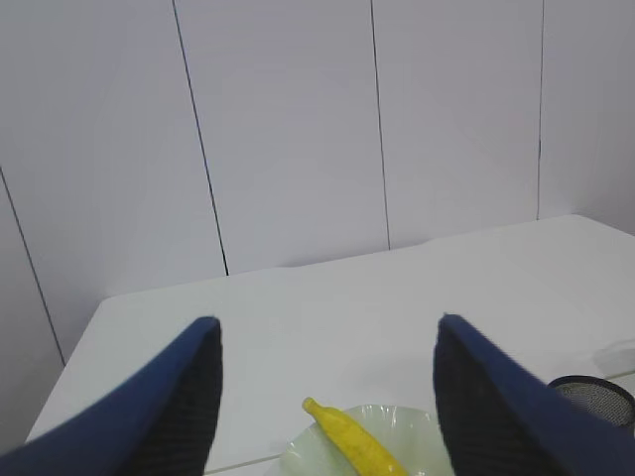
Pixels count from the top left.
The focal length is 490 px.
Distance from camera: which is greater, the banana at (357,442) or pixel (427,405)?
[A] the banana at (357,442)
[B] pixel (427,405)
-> B
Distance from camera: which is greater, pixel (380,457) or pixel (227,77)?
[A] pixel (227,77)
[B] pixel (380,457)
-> A
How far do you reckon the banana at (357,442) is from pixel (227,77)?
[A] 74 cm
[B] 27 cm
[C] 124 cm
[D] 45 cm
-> A
